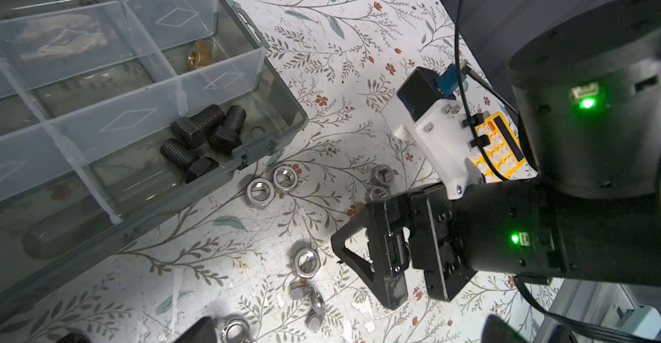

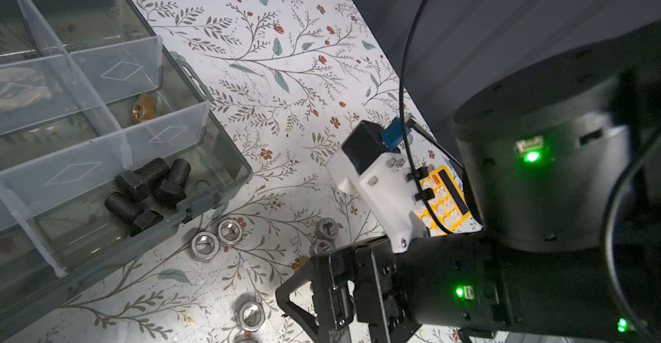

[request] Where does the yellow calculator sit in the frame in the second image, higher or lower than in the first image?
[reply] Lower.
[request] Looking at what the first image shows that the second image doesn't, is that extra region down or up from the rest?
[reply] Down.
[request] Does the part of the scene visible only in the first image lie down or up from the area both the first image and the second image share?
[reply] Down.
